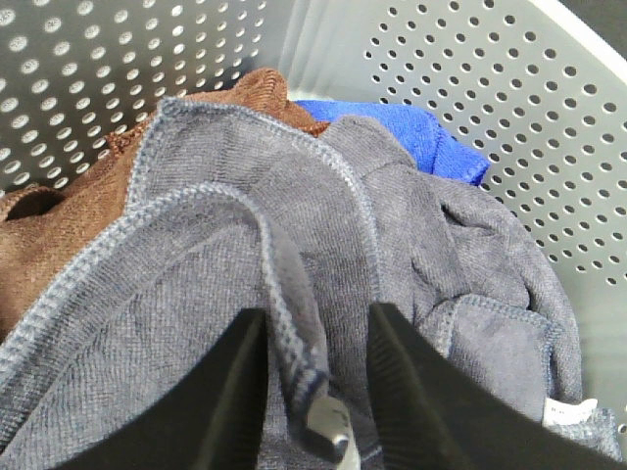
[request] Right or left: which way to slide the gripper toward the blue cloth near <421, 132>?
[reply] right
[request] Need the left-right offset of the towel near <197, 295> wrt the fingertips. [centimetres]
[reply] 3 centimetres left
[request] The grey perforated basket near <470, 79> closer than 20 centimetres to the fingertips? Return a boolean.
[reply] true
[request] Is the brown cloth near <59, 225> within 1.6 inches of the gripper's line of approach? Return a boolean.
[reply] false
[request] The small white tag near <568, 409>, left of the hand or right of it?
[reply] right
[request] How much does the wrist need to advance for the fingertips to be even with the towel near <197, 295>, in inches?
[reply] 1 inch
